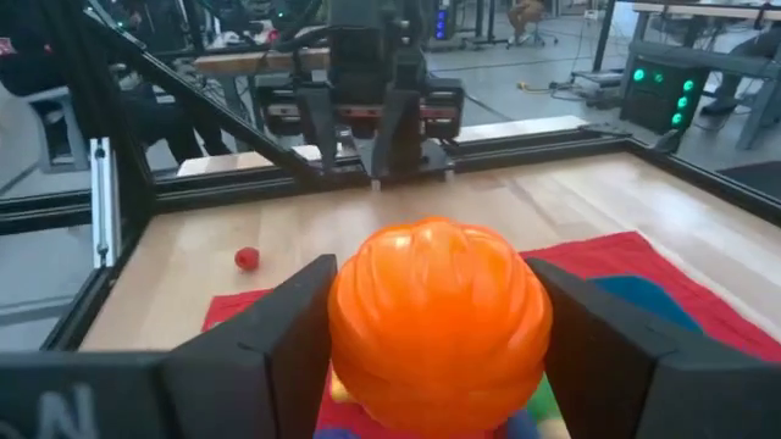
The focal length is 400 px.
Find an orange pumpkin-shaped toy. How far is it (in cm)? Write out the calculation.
Location: (441, 316)
Edges: (331, 327), (549, 327)
Size in pixels = 549 - 331 = 218 px
Actual size: about 4.7 cm
Distance from the camera = focal length * actual size / size in pixels = 400 * 4.7 / 218 = 8.6 cm
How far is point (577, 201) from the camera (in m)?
0.50
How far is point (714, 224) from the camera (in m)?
0.45
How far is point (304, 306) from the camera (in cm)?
7.7
